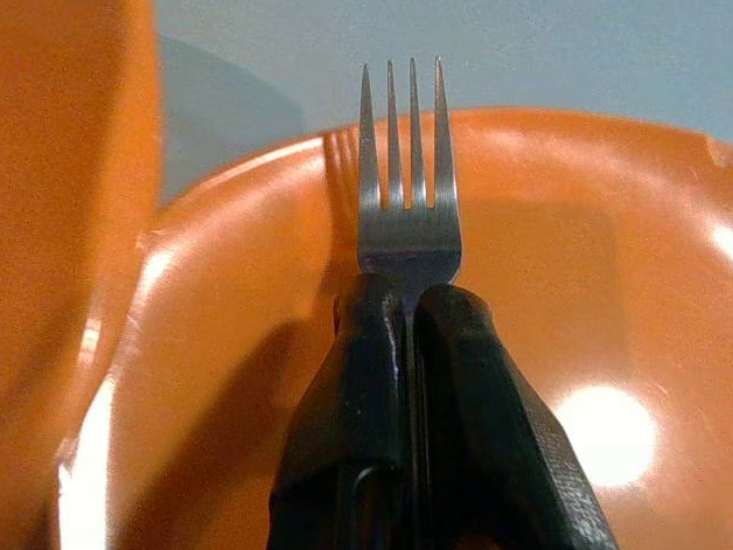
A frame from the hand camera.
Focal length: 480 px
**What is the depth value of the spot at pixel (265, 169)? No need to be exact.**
5 inches

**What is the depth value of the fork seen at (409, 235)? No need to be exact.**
4 inches

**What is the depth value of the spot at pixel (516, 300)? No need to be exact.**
5 inches

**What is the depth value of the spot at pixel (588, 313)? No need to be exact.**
5 inches

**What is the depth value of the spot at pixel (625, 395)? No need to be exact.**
4 inches

